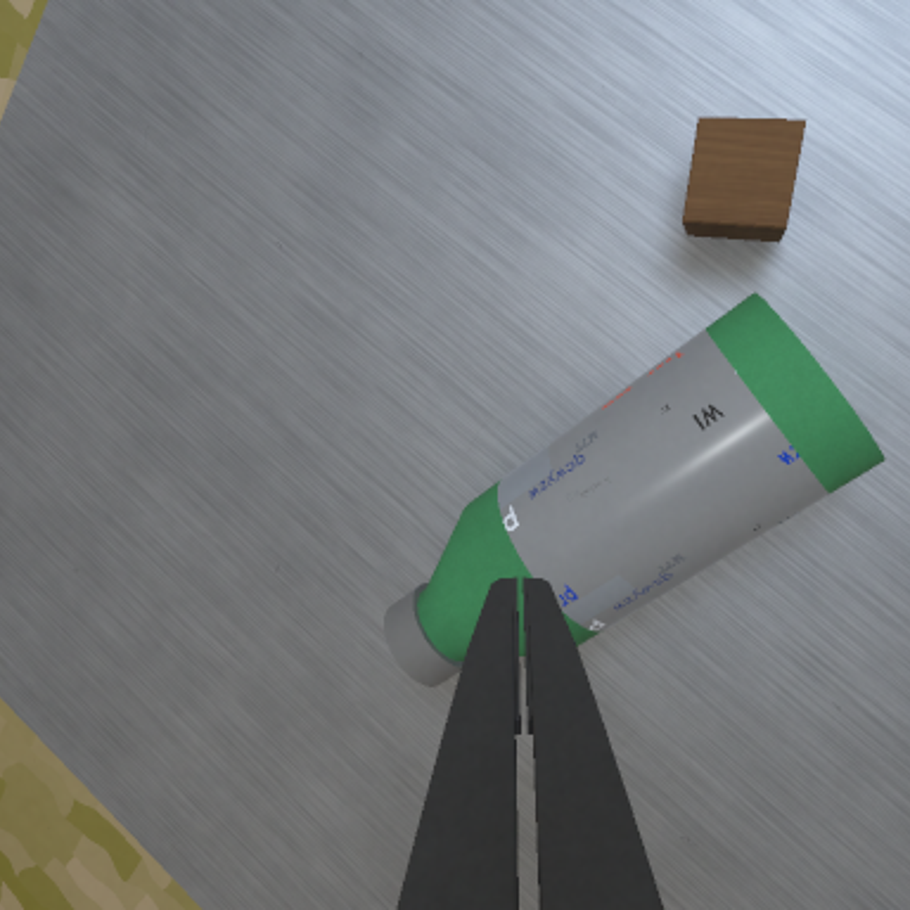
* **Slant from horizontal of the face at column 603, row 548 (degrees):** 8 deg
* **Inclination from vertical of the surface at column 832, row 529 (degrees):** 90 deg
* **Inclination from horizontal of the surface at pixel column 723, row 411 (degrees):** 17 deg
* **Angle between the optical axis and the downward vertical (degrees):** 23 deg
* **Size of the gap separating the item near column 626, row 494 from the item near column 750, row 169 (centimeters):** 1.6 centimetres
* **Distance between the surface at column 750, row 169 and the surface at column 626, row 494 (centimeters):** 8.9 centimetres
